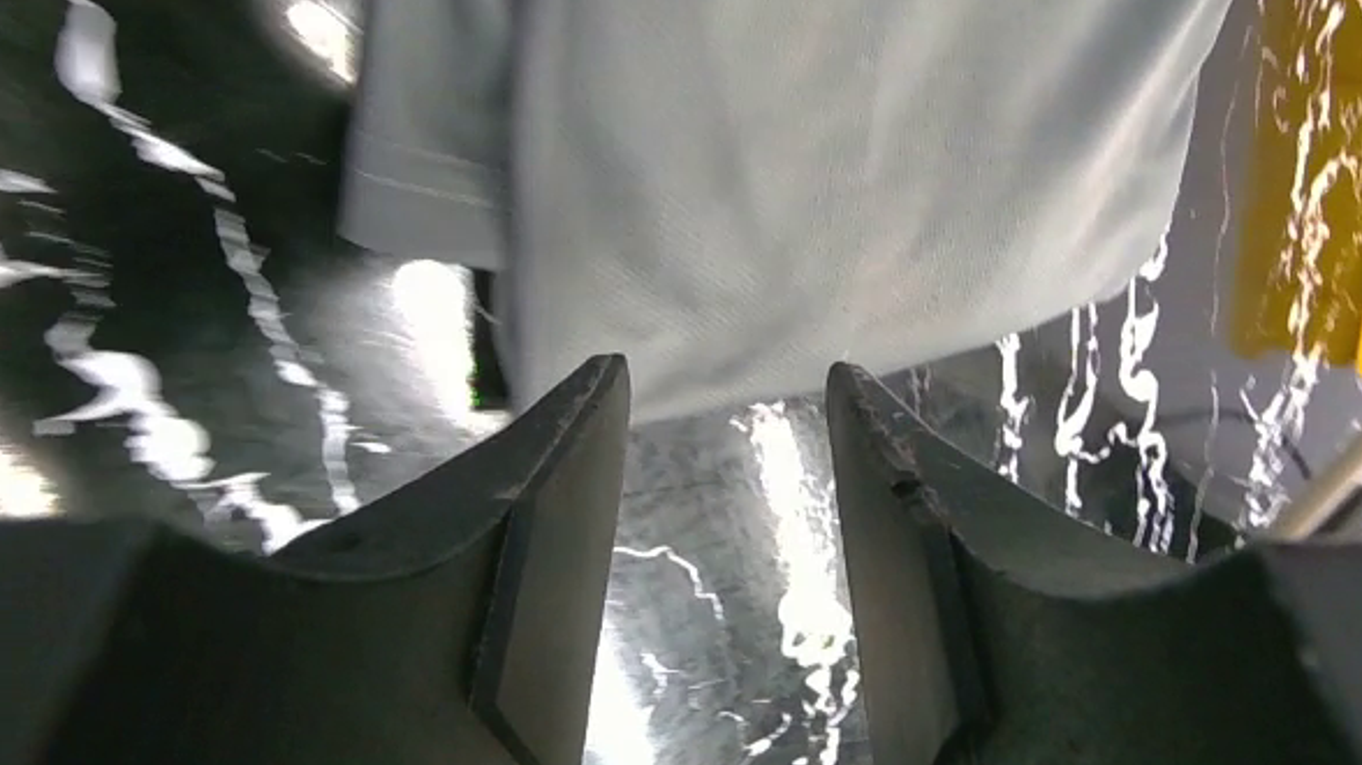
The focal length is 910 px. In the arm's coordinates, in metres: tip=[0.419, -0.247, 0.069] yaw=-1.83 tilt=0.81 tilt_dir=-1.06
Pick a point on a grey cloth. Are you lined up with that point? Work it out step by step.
Grey cloth: pixel (793, 31)
Spot straight below the gripper: (603, 305)
Error right in the image: about 0.036 m
Error up in the image: about 0.053 m
Image right, in the arm's axes = (cos(yaw), sin(yaw)) = (cos(-1.83), sin(-1.83)) = (-0.256, -0.967)
Image up, in the arm's axes = (-sin(yaw), cos(yaw)) = (0.967, -0.256)
Move = error right * image right + error up * image up = 0.036 * (-0.256, -0.967) + 0.053 * (0.967, -0.256) = (0.042, -0.048) m
Goal = tip + move = (0.419, -0.247) + (0.042, -0.048) = (0.461, -0.295) m
Distance to move = sqrt(0.042^2 + (-0.048)^2) = 0.064 m
Lined up (within 0.02 m)? 0.064 >= 0.02, so no
